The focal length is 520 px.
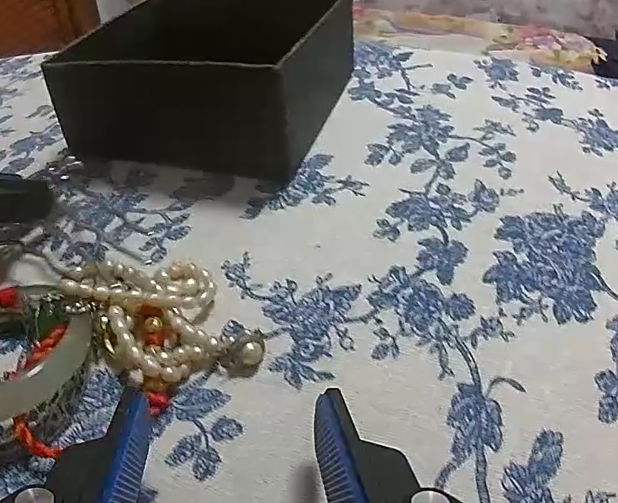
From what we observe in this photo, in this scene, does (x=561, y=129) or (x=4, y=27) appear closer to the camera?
(x=561, y=129)

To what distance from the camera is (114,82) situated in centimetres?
21.6

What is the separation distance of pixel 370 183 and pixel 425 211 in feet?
0.098

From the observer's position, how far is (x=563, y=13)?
1.779 m

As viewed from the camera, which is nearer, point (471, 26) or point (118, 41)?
point (118, 41)

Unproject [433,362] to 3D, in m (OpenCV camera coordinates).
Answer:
(0.040, 0.034, 0.158)

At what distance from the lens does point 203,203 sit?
223 millimetres

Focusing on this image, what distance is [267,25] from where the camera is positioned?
30.3 centimetres

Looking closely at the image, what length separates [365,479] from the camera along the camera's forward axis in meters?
0.087

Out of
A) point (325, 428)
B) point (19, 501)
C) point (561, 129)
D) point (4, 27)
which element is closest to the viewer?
point (19, 501)

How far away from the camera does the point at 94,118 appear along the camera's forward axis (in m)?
0.236

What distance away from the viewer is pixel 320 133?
26.3 centimetres

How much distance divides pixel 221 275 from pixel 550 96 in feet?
0.790

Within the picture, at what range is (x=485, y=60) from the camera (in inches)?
12.83

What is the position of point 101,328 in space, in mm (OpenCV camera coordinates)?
(-67, 25, 157)

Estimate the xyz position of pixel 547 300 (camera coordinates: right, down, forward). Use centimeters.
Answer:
(8.8, 1.7, 17.5)

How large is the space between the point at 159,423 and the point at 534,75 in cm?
31.0

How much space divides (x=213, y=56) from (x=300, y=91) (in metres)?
0.135

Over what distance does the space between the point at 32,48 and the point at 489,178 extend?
51.74 inches

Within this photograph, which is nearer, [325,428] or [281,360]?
[325,428]

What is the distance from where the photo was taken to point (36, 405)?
0.420ft

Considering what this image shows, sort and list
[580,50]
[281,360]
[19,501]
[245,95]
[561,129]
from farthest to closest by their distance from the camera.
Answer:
1. [580,50]
2. [561,129]
3. [245,95]
4. [281,360]
5. [19,501]

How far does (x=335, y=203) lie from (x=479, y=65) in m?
0.183
